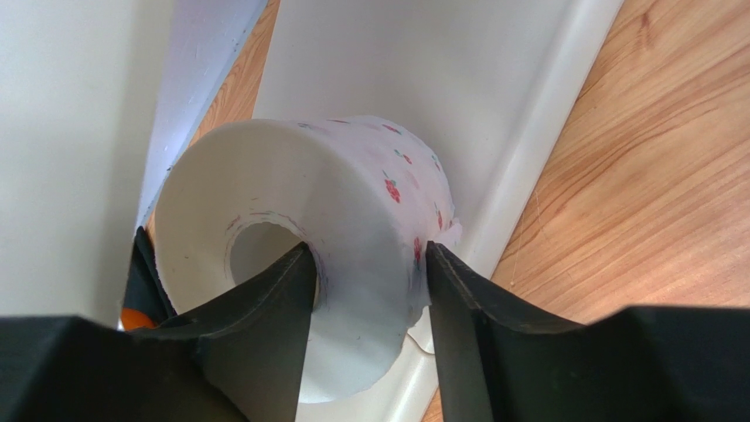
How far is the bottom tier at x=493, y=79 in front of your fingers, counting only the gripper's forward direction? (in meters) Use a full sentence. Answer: The axial distance from the jaws to the bottom tier at x=493, y=79 is 0.112 meters.
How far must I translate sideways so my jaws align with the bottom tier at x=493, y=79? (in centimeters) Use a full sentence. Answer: Lining my fingers up with the bottom tier at x=493, y=79 takes a sideways move of 7.0 centimeters to the right.
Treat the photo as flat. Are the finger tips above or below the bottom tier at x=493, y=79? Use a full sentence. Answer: In the photo, the finger tips are below the bottom tier at x=493, y=79.
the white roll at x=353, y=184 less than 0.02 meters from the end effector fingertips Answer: no
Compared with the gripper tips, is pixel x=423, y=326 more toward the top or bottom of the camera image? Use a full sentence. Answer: Pixel x=423, y=326 is closer to the bottom edge than the gripper tips.
